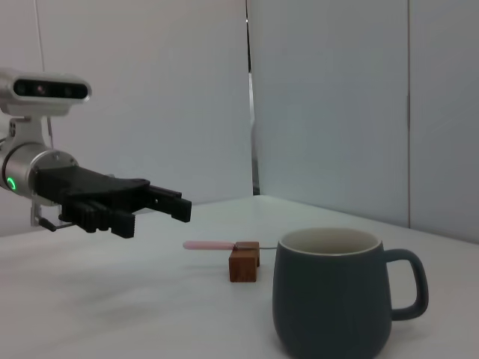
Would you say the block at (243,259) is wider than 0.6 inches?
yes

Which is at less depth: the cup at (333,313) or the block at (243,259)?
the cup

